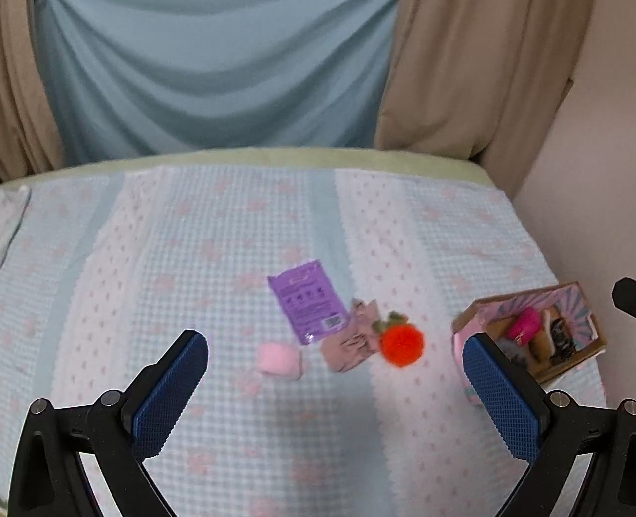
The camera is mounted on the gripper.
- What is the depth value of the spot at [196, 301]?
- 53.7 cm
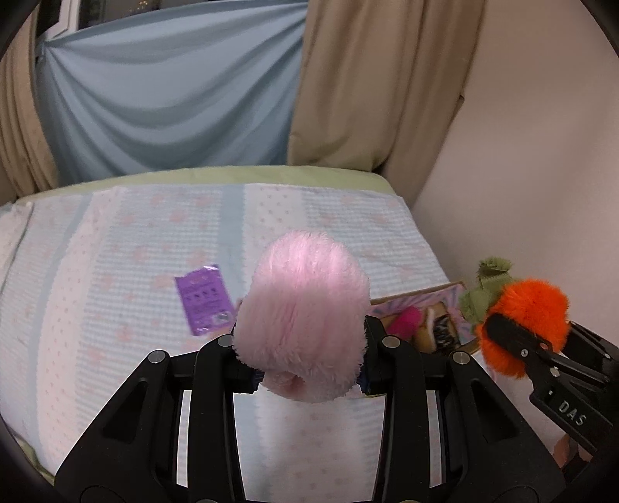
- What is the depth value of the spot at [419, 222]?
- 93.3 cm
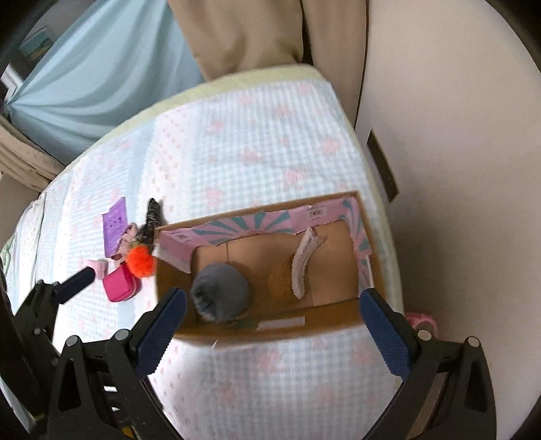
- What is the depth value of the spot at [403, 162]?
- 41.9 cm
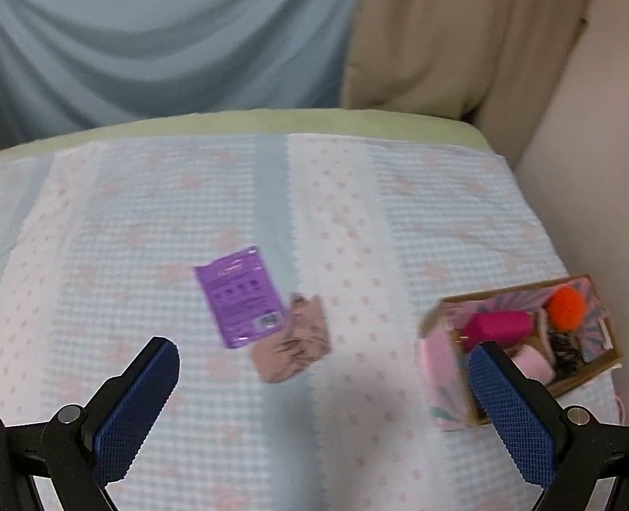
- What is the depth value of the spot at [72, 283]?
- 49.3 cm
